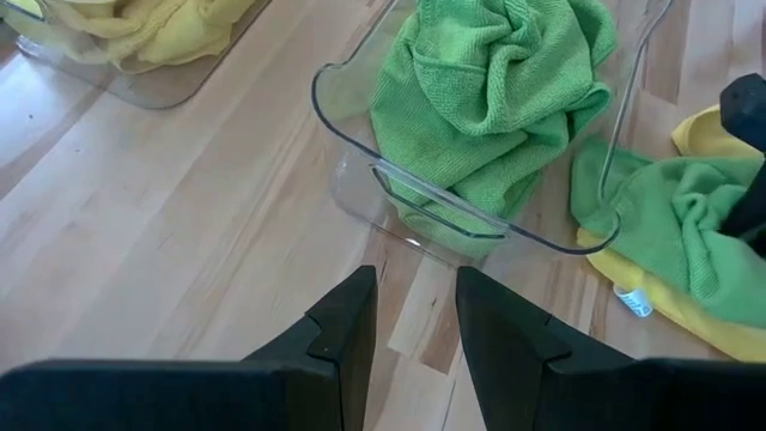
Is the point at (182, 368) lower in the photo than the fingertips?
Yes.
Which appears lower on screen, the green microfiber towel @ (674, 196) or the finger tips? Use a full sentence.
The finger tips are lower in the 2D image.
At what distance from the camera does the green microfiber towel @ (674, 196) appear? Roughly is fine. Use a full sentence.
The distance between the camera and the green microfiber towel @ (674, 196) comes out to 12 inches.
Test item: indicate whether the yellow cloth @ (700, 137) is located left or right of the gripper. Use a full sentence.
In this image, the yellow cloth @ (700, 137) sits on the gripper's right.
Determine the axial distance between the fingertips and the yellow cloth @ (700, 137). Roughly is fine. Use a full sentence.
In the pointing direction, the distance still to close between the jaws and the yellow cloth @ (700, 137) is 10 inches.
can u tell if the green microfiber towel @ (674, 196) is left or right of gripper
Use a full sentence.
To reach the green microfiber towel @ (674, 196), the hand has to go right.
